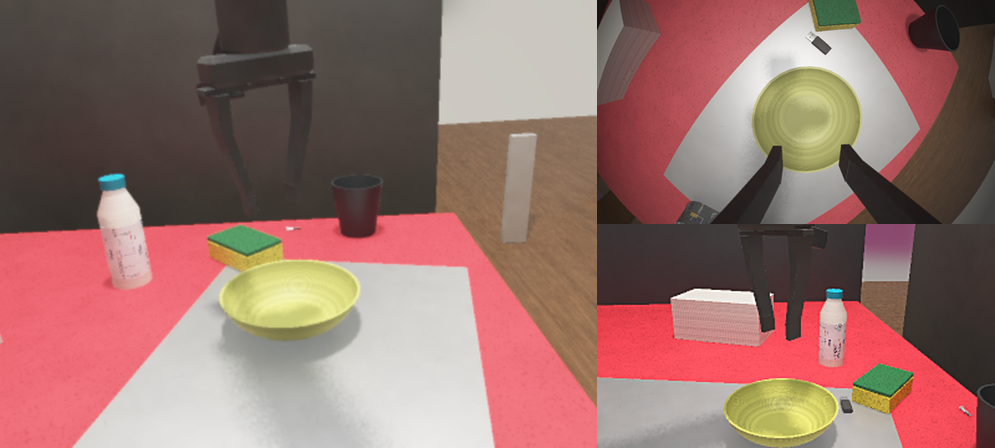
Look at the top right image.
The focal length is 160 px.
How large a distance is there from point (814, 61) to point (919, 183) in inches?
65.52

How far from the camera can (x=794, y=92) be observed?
227 mm

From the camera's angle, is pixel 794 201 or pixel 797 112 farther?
pixel 794 201

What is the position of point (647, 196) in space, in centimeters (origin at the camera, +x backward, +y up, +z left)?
(-28.8, -27.1, 47.8)

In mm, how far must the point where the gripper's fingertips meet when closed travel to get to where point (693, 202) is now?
355

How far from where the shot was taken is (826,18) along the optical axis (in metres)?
0.18

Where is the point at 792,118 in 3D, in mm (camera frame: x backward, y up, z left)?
(-238, -9, 5)

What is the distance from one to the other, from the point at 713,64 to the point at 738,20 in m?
0.08

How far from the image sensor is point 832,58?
0.22 metres

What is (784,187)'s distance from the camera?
0.27m

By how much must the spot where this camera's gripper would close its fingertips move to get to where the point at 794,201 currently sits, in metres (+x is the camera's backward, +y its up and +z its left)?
(-0.171, -0.148, 0.013)

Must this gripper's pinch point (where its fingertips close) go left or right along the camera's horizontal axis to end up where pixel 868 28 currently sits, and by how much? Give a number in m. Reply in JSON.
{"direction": "right", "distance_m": 0.108}

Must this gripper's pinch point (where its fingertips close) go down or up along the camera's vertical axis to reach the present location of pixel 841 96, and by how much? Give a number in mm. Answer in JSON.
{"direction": "up", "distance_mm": 55}

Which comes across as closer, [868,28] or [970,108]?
[868,28]

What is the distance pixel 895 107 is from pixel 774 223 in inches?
13.95

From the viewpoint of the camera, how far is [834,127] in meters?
0.24

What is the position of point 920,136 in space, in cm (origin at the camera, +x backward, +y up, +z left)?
(-26.3, -5.3, -27.0)

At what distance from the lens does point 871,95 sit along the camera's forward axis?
0.24 m

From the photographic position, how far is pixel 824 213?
0.30m

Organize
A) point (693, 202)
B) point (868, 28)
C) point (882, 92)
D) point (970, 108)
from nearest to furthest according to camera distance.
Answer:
point (868, 28) → point (882, 92) → point (693, 202) → point (970, 108)

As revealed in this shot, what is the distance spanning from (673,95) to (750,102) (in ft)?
0.51

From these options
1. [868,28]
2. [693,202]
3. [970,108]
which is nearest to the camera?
[868,28]

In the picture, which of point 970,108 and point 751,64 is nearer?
point 751,64

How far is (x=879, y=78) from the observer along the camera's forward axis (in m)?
0.23

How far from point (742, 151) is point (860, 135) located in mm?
204

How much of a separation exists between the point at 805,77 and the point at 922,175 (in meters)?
1.60

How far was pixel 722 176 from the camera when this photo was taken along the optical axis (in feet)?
0.87
